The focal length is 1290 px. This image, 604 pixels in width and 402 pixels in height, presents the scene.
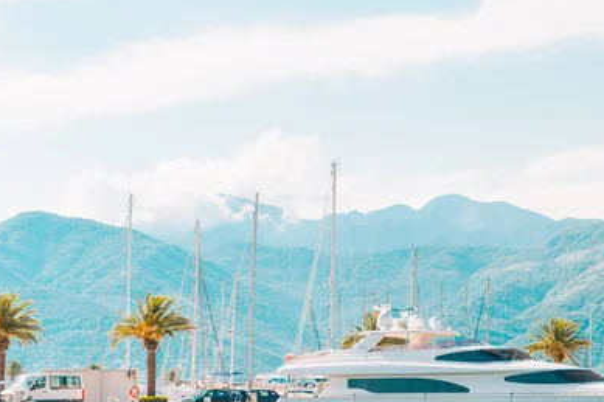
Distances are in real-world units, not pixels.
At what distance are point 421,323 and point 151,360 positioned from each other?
16.7 m

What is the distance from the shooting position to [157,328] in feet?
231

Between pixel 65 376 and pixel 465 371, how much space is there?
787 inches

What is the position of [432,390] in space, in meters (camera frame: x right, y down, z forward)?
(6.03, 8.75, 59.44)

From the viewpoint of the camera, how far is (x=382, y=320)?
62.4 metres

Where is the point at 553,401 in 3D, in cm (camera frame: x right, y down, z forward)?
(1126, 896, 5757)

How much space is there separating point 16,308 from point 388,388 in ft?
66.2

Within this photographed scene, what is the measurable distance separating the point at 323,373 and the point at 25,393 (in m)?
14.7

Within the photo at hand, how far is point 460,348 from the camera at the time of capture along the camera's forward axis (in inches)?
2313

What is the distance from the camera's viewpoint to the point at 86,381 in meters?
65.1

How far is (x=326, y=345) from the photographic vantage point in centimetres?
7221

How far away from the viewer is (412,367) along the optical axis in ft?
193

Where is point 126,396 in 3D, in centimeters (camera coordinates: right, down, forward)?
(-908, 1013, 6656)

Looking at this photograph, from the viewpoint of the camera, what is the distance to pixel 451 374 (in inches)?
2312

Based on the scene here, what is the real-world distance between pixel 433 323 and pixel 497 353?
14.3ft

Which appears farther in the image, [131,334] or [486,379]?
[131,334]

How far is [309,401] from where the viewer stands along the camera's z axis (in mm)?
63427

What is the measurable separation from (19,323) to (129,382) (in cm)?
647

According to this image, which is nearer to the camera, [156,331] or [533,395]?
[533,395]

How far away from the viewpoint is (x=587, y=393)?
57177 millimetres
